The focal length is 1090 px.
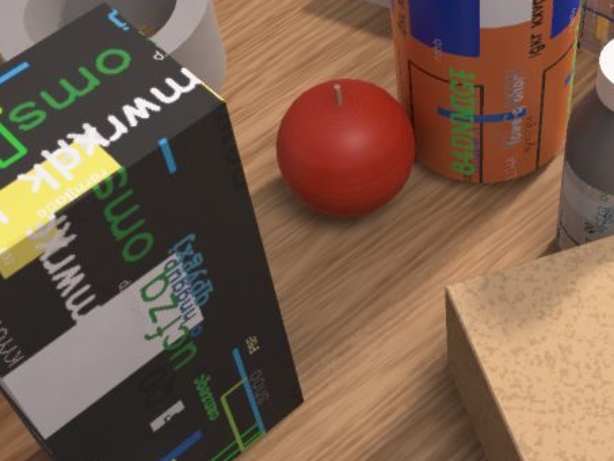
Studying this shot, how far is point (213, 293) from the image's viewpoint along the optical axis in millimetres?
360

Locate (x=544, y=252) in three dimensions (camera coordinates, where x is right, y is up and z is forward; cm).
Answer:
(10.5, -1.0, 48.0)

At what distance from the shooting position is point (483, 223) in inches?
19.46

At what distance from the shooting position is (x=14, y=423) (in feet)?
1.513

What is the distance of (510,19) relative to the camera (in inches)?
16.63

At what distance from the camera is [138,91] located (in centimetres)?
31.5

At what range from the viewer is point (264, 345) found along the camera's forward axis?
1.317 ft

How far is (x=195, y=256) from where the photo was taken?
1.122 ft

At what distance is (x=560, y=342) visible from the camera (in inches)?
15.15

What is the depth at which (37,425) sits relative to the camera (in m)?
0.338

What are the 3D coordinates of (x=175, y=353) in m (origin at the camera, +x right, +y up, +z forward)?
(-0.044, -0.041, 0.365)
